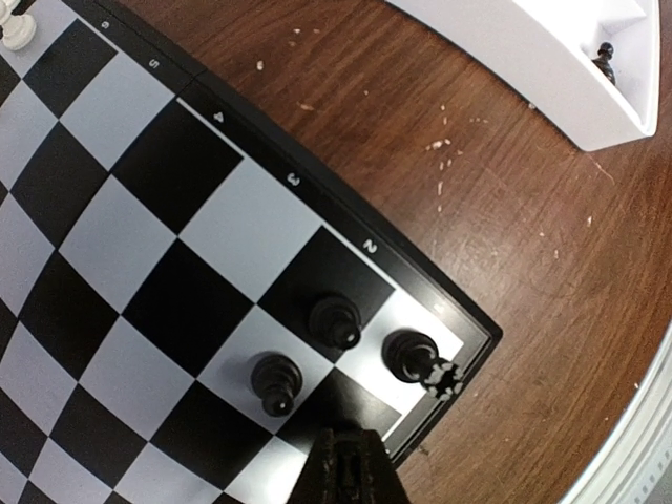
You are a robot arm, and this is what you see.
lens-to-point (x=497, y=17) distance: 10 cm.
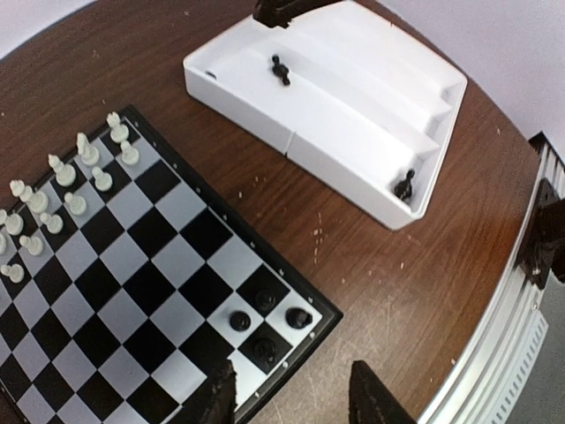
lens-to-point (x=471, y=244) distance: 30 cm.
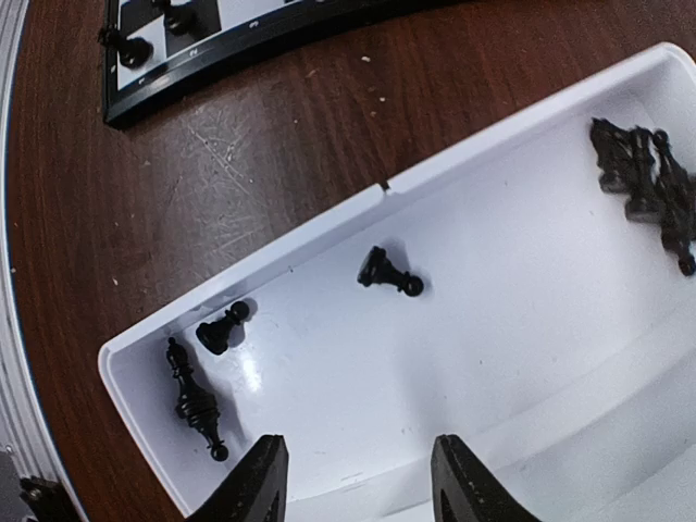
lens-to-point (x=569, y=246) distance: 13 cm.
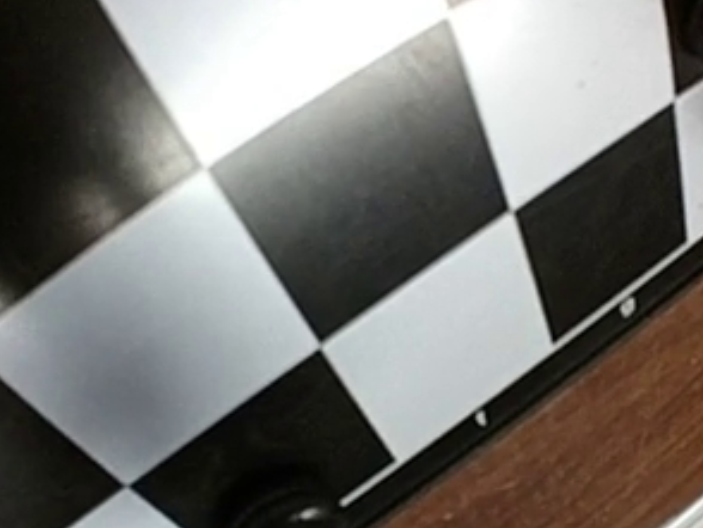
lens-to-point (x=364, y=137) distance: 9 cm.
